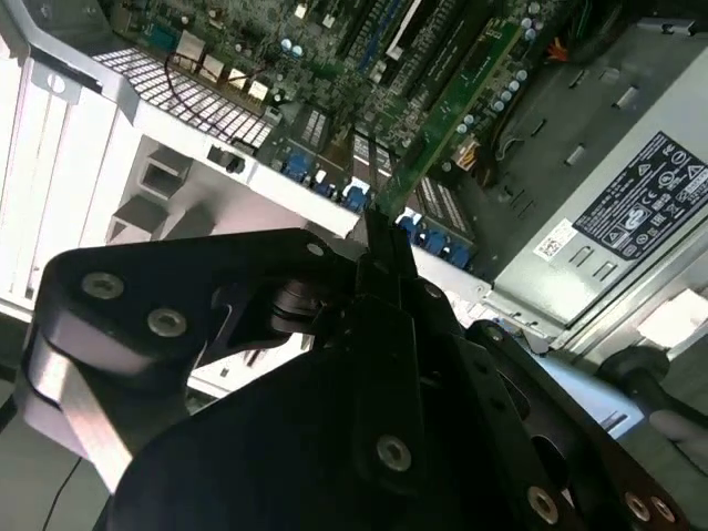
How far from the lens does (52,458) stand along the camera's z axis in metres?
1.666

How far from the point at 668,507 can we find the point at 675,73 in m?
0.215

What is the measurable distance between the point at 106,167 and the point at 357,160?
0.259 m

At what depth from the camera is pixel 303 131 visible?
29.3 centimetres

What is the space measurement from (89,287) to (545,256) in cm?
25.0

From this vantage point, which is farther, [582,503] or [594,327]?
[594,327]

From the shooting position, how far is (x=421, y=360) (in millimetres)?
109

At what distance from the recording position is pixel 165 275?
0.084 metres

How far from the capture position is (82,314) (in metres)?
0.068

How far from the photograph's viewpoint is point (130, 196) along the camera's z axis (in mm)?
423

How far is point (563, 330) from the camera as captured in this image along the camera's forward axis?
0.946 feet

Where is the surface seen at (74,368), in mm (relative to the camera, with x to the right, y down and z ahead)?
(-46, 17, 71)

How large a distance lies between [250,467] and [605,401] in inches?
22.41

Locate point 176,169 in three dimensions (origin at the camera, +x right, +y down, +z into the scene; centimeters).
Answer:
(-15.1, -8.2, 37.2)

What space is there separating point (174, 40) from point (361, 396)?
0.351 meters

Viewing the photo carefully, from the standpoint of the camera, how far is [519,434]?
80 millimetres

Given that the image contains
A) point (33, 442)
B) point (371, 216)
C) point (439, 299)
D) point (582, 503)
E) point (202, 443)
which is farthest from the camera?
point (33, 442)

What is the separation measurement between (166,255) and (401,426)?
2.21 inches

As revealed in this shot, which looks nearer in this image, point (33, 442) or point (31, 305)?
point (31, 305)

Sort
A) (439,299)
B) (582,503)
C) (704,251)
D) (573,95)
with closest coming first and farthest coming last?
(582,503) → (439,299) → (573,95) → (704,251)

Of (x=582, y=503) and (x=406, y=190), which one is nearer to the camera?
(x=582, y=503)

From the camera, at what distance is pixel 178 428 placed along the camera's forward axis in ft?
0.202

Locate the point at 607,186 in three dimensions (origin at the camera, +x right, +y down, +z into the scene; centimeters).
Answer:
(14.0, -4.3, 24.0)
